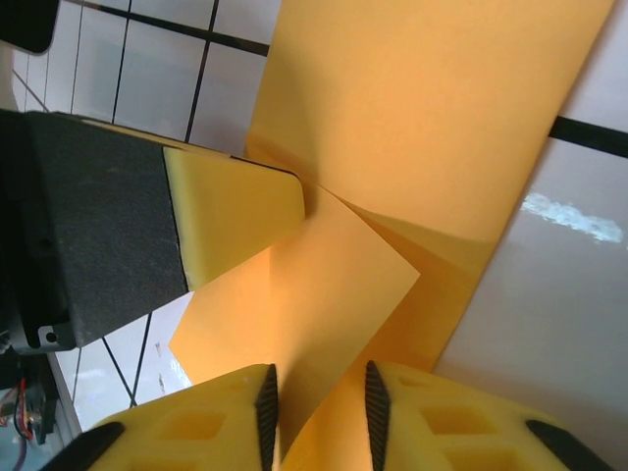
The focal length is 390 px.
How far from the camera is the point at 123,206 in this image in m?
0.091

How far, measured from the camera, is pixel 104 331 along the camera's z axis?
97 millimetres

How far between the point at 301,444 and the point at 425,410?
0.215 ft

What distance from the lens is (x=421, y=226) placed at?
0.093m

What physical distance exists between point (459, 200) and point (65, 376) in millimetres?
376

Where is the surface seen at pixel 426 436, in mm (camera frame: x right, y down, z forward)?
(17, 30, 59)

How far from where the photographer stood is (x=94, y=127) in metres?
0.089

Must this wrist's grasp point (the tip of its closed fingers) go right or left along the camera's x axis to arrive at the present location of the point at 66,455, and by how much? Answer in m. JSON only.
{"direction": "left", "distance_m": 0.038}

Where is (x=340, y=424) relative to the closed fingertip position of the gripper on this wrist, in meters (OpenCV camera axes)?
(0.005, 0.018, 0.017)

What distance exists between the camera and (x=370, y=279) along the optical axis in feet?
0.335

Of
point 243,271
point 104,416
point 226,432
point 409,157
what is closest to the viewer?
point 226,432

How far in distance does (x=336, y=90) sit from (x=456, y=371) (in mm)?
81

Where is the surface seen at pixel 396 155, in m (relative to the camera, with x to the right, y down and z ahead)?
(0.021, -0.021, 0.098)

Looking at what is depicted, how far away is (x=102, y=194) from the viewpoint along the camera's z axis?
9.1 centimetres

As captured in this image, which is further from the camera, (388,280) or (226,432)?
(388,280)

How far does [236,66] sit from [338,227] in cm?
8.1

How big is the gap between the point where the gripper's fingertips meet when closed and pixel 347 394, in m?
0.019

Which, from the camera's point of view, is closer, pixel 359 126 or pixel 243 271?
pixel 359 126

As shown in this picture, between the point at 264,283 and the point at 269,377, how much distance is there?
0.177ft

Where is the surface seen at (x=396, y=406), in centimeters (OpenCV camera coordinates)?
(1.5, 2.9, 6.7)

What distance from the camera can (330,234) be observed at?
113 millimetres

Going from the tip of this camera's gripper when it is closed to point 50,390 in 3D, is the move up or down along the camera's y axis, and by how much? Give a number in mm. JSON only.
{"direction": "down", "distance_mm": 106}

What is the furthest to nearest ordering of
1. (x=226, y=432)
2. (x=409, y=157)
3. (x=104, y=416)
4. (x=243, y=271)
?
1. (x=104, y=416)
2. (x=243, y=271)
3. (x=409, y=157)
4. (x=226, y=432)

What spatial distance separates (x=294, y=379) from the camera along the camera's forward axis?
0.107 metres

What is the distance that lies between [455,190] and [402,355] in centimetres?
4.2

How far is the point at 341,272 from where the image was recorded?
0.358 feet
